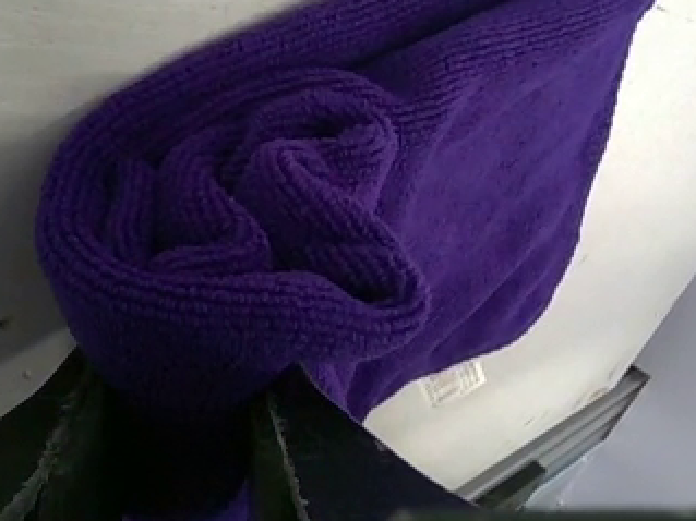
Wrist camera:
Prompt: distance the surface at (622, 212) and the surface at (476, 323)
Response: About 146 millimeters.

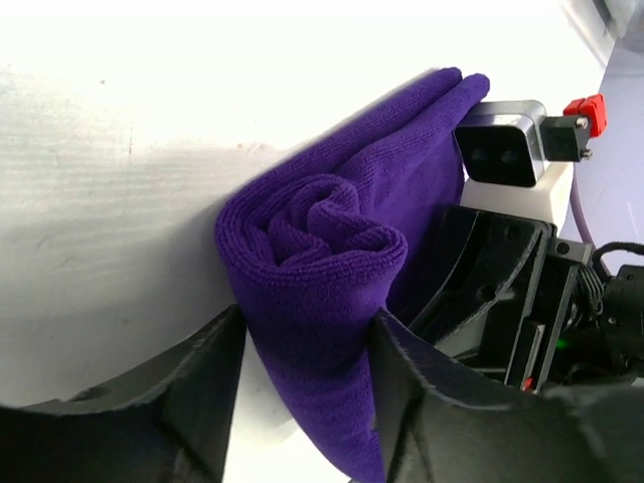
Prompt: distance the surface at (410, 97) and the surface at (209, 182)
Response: About 110 millimeters.

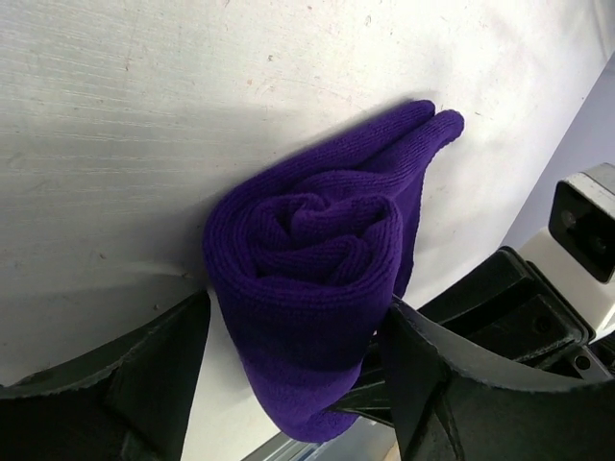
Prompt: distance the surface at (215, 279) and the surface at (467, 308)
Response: About 134 millimeters.

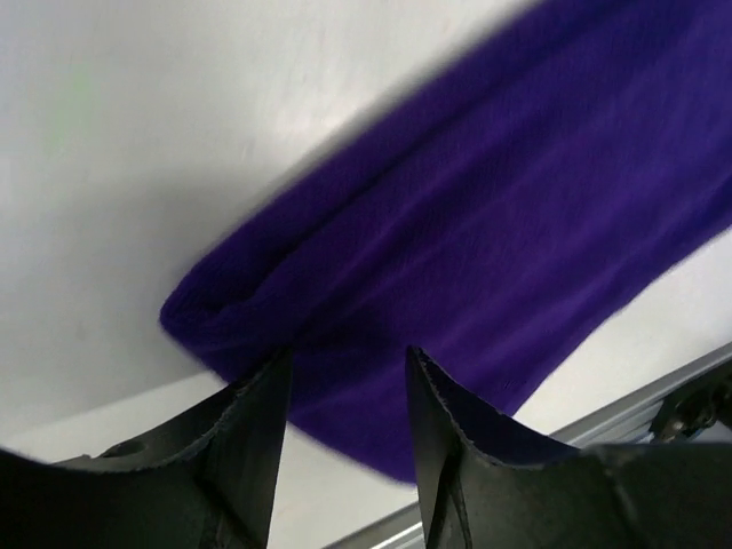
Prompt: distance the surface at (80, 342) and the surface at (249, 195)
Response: About 63 millimeters.

